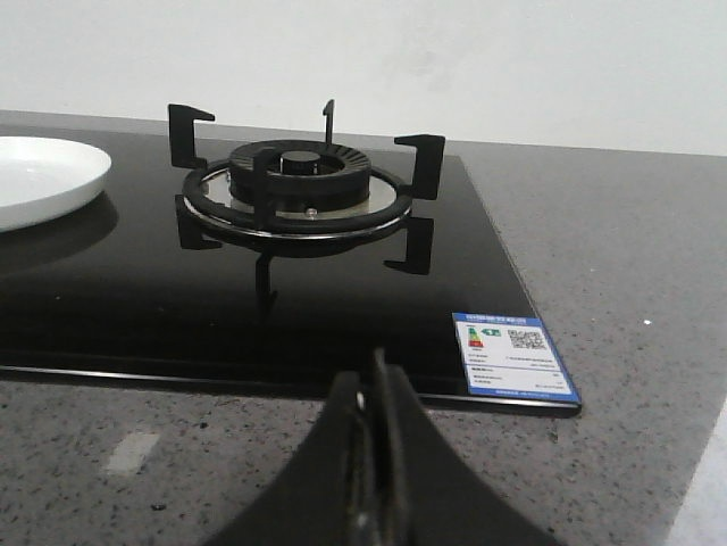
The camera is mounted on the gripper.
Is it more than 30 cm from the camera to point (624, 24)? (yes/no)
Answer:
Yes
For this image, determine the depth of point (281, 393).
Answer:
23.8 cm
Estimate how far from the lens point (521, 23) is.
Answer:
64.4 cm
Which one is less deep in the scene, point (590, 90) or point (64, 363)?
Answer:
Point (64, 363)
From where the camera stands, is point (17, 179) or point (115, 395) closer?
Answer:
Point (115, 395)
